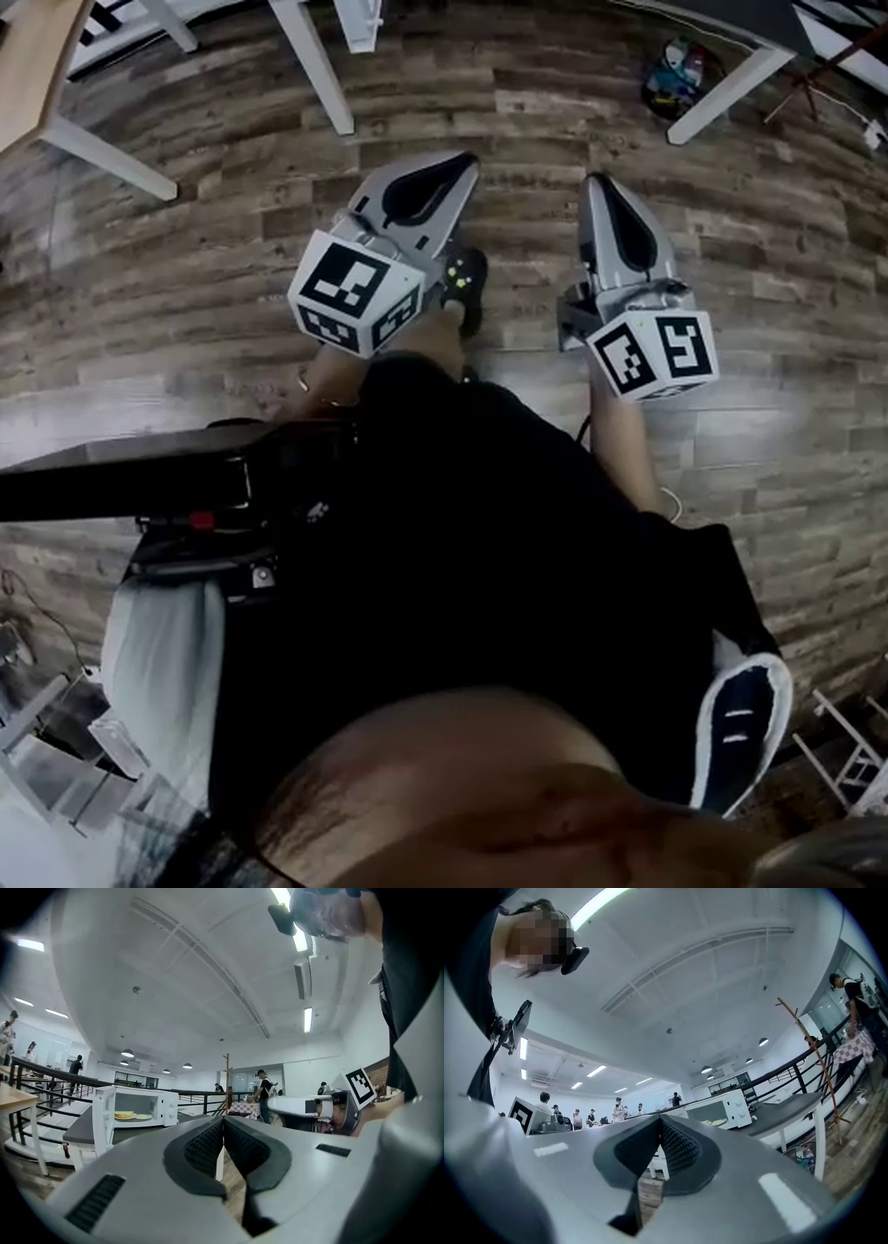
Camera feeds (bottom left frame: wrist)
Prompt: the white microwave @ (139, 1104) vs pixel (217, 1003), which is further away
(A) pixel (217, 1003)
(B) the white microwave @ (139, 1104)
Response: A

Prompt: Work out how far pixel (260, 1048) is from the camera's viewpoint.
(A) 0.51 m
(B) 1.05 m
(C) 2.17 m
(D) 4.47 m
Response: D

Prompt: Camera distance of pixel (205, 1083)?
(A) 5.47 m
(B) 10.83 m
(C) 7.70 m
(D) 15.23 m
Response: A

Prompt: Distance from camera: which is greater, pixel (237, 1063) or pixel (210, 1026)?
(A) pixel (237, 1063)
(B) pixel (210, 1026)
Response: A

